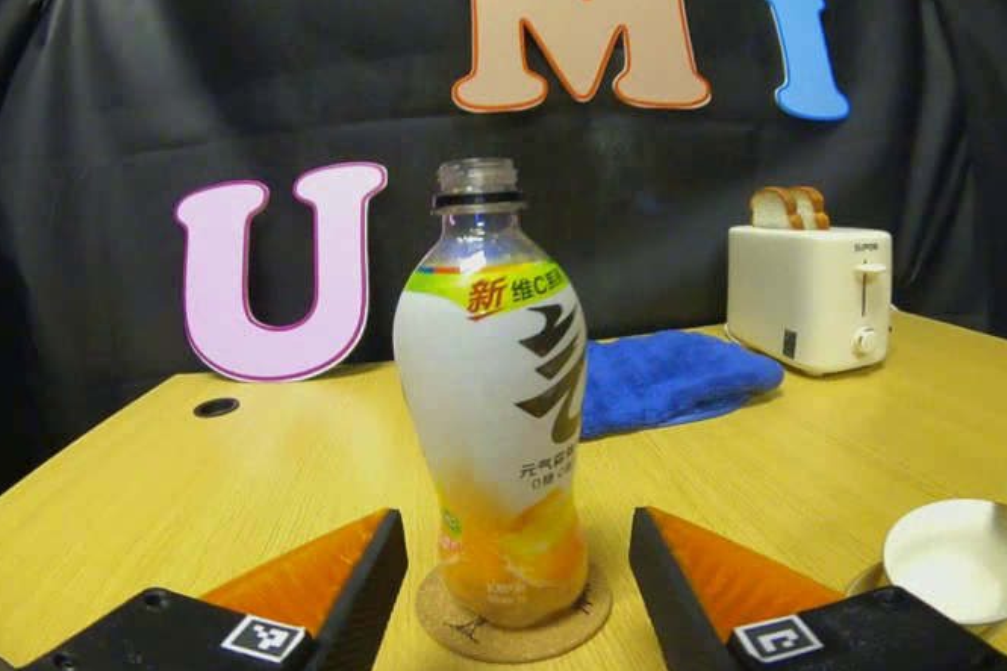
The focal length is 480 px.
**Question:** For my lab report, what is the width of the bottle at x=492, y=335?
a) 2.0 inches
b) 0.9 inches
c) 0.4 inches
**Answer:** a

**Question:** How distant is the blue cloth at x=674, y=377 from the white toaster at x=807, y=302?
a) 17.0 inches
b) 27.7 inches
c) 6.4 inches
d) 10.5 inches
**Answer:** c

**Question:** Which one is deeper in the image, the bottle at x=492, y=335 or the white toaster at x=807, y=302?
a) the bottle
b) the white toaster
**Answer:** b

